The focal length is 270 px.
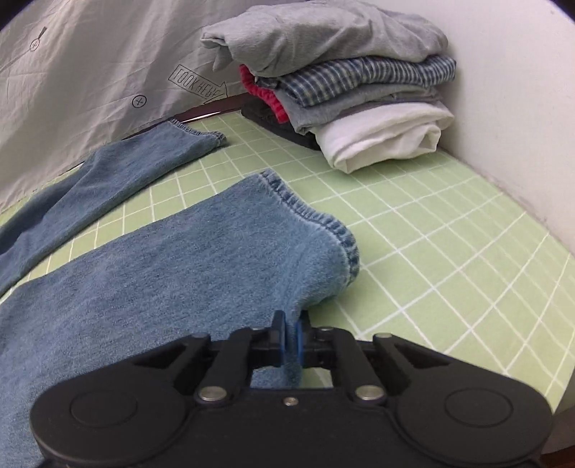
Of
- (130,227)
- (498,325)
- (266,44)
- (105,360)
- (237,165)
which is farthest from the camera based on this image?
(237,165)

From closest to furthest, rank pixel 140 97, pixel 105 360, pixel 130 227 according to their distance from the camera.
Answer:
pixel 105 360 < pixel 130 227 < pixel 140 97

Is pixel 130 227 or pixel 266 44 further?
pixel 130 227

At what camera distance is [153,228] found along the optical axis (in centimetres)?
23.8

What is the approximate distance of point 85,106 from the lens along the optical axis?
13.57 inches

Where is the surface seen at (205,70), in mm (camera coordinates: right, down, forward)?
(-164, -332, 396)

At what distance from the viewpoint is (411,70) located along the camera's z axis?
0.26 meters

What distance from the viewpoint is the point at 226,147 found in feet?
1.22

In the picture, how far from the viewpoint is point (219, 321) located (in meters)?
0.16

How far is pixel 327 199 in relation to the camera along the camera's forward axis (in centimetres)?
27.2

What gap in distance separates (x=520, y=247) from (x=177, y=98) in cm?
58.9

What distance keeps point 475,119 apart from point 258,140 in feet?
1.12

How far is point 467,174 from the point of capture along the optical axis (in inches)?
12.67

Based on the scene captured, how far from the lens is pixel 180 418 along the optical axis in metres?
0.04

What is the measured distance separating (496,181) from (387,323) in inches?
12.54

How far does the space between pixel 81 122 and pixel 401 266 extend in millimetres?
596

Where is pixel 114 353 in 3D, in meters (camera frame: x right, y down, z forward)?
(-0.116, 0.067, 0.137)

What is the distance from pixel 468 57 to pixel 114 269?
0.51 metres

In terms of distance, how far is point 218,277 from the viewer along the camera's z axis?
18.2 centimetres

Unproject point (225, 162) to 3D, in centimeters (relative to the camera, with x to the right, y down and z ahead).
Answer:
(-9.1, -11.5, 33.6)

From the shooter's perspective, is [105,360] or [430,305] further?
[430,305]

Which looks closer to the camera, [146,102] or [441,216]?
[441,216]

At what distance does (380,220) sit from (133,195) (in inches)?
11.61
